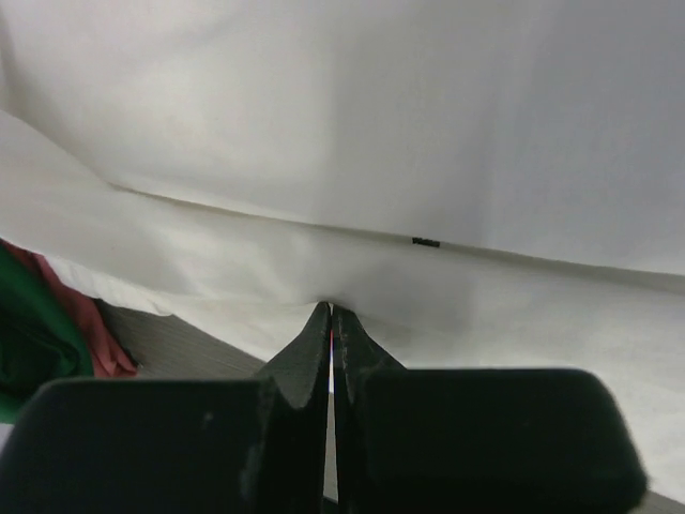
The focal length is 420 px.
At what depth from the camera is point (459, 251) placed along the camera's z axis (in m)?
0.127

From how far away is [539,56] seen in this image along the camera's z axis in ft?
0.308

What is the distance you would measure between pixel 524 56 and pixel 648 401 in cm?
9.9

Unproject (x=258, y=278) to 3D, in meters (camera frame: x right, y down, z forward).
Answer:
(-0.032, 0.007, 0.158)

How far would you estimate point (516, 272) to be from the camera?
119mm

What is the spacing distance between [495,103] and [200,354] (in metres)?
0.216

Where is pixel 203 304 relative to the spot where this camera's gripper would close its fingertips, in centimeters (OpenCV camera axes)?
(-5.8, 0.2, 3.4)

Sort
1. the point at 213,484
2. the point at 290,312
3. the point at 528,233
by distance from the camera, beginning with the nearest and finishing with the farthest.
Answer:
the point at 213,484 → the point at 528,233 → the point at 290,312

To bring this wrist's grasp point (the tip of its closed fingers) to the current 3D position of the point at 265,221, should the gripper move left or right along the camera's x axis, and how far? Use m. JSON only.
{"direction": "left", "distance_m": 0.024}

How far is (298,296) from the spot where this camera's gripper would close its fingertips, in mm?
15

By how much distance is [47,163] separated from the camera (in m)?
0.173

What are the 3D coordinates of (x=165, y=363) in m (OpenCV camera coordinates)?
(-0.119, 0.070, 0.280)

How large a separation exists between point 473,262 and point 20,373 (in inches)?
9.55

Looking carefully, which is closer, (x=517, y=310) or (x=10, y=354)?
(x=517, y=310)

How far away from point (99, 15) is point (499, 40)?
12.6 cm

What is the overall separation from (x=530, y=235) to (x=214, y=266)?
0.375 ft

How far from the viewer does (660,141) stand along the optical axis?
91 mm

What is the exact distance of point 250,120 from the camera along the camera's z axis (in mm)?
132

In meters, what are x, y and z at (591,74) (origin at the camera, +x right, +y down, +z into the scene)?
(0.055, -0.041, 0.091)

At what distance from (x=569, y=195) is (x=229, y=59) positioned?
10.4 cm

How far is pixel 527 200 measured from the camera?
108 millimetres

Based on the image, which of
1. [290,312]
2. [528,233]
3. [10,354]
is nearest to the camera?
[528,233]

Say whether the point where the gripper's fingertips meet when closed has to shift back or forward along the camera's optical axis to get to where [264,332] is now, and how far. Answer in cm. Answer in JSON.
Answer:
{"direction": "forward", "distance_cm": 2.8}

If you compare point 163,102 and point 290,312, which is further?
point 290,312

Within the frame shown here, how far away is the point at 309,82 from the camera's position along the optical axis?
0.391ft

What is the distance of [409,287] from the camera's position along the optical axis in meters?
0.135

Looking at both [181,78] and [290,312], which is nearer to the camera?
[181,78]
